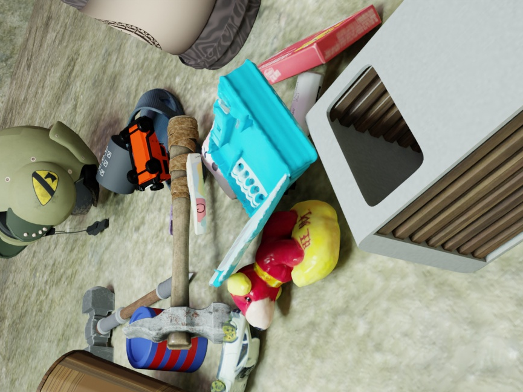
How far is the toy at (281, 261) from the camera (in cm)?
53.6
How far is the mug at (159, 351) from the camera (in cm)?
70.5
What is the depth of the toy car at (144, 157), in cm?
76.2
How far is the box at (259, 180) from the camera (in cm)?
50.5
